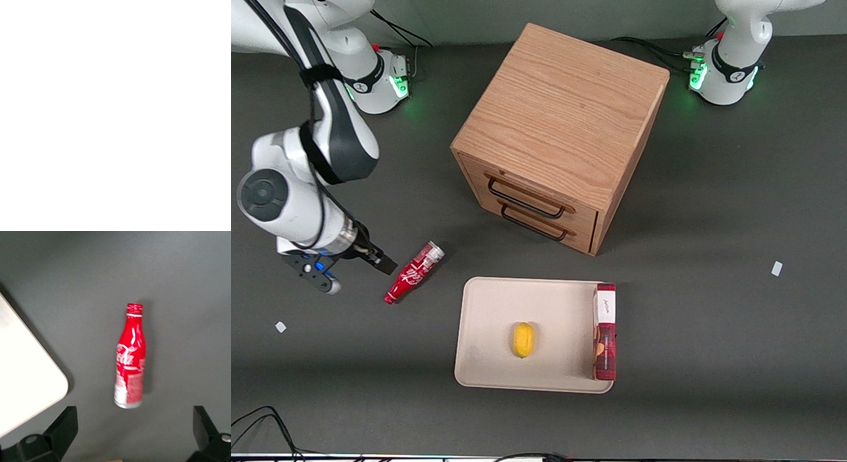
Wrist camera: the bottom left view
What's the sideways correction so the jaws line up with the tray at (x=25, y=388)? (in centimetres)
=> 23 to the left
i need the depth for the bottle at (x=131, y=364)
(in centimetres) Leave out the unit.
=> 33
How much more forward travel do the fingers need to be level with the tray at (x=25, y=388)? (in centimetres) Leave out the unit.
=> 22
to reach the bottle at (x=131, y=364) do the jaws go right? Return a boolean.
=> False
